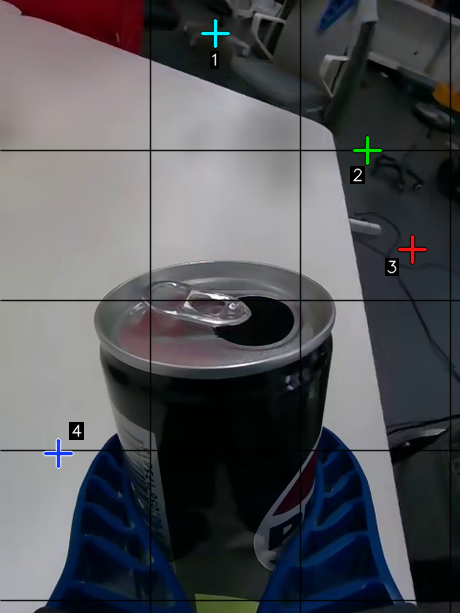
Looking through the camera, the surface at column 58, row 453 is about 0.2 m away.
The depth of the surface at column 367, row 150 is 3.1 m.
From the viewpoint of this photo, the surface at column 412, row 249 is 2.2 m away.
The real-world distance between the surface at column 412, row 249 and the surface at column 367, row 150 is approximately 1.3 m.
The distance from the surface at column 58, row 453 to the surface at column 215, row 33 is 4.2 m.
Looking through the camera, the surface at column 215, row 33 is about 3.5 m away.
